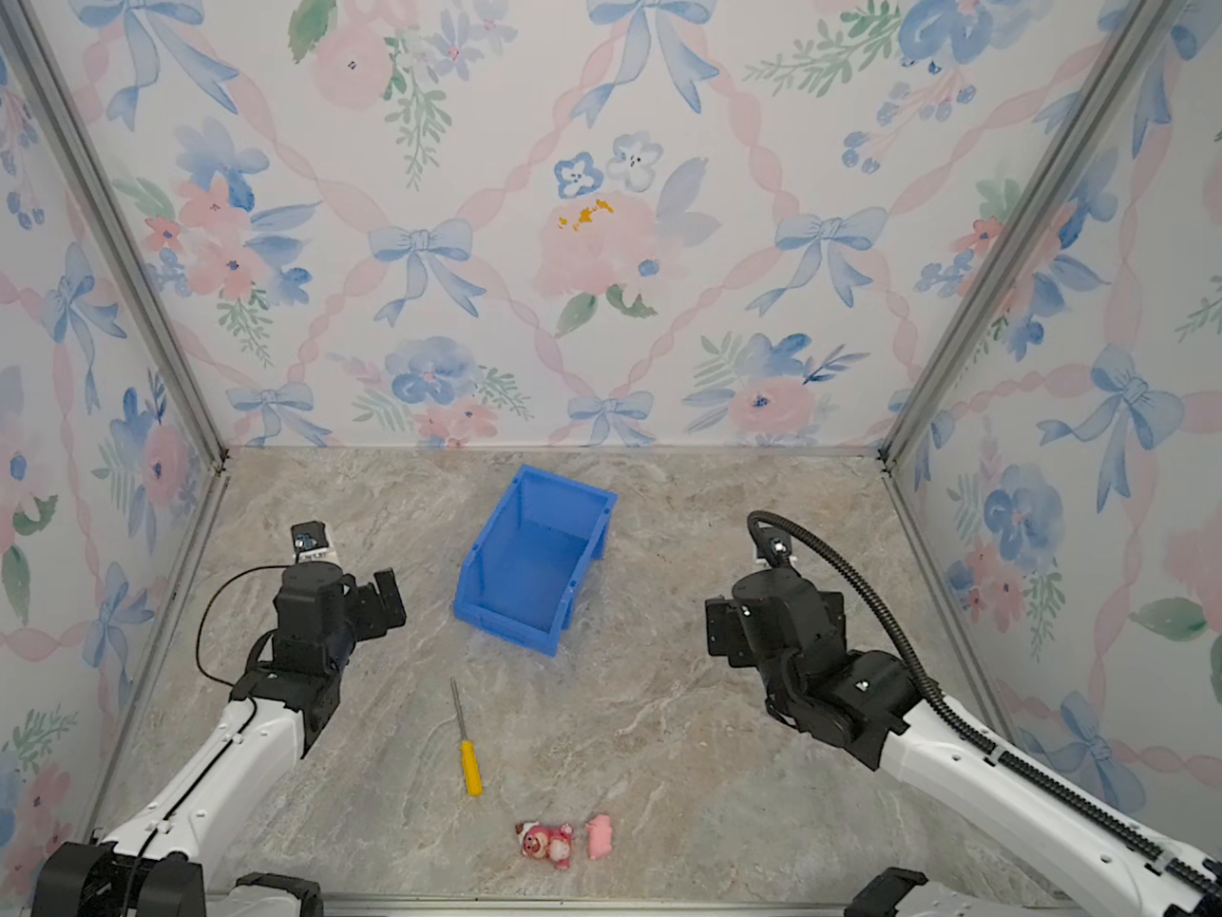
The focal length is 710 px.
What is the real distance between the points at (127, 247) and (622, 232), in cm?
66.2
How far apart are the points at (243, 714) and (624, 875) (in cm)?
48.6
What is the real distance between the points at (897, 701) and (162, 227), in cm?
101.1
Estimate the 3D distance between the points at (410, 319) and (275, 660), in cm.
59.3
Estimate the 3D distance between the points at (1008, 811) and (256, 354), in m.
1.073
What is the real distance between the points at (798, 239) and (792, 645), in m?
0.633
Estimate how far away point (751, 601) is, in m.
0.605
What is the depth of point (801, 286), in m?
1.019
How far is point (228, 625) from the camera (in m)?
1.015
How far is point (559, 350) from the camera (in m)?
1.107
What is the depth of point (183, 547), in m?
1.156
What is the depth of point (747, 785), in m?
0.876
